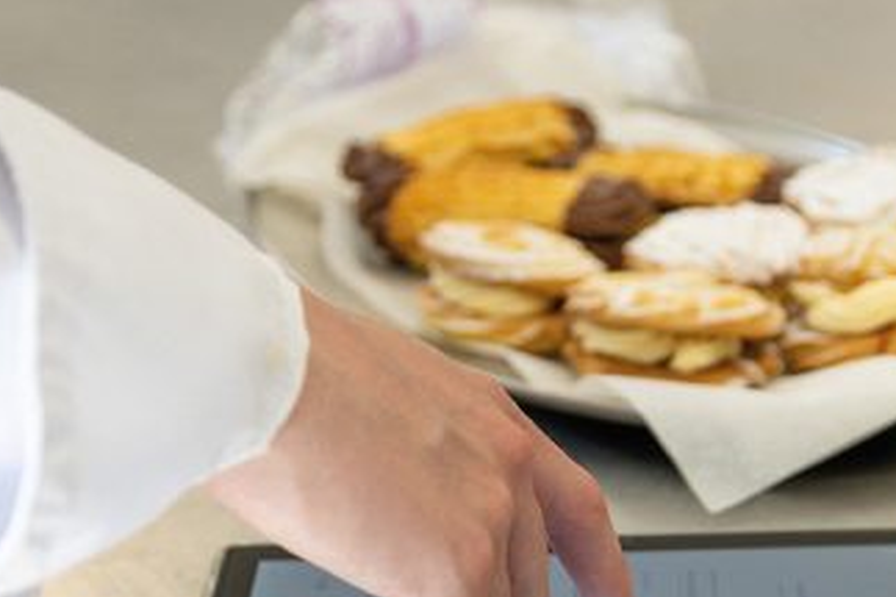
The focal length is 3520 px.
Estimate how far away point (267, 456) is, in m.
0.909
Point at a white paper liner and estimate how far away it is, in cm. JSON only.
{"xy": [703, 417], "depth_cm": 115.3}
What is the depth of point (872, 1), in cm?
159.1
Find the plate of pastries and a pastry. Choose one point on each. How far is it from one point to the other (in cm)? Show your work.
Plate of pastries: pixel (664, 242), depth ≈ 121.8 cm
Pastry: pixel (506, 204), depth ≈ 126.6 cm
Offset across the image ≈ 5.8 cm
Depth offset = 126.6 − 121.8 = 4.8 cm
Straight-line distance = √(offset across the image² + depth offset²) = √(5.8² + 4.8²) = 7.5 cm
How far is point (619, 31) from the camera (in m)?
1.481
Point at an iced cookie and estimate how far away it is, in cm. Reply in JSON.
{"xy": [672, 329], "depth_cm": 117.0}
